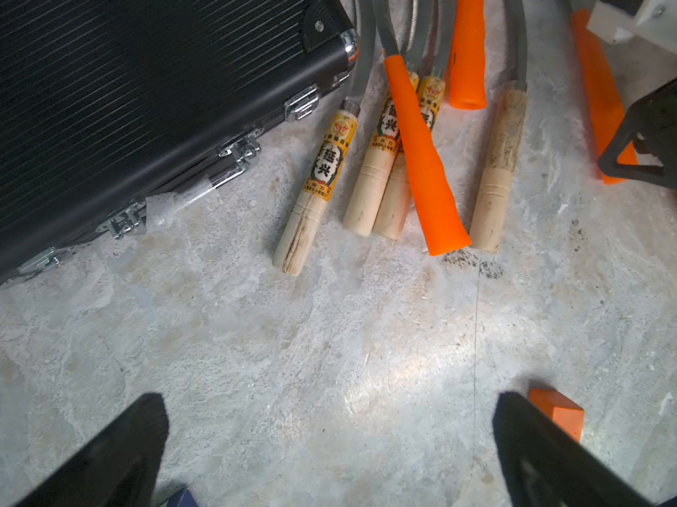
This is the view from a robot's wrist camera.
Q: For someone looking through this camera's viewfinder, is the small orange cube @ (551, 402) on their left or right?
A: right
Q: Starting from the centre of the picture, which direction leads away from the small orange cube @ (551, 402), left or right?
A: left
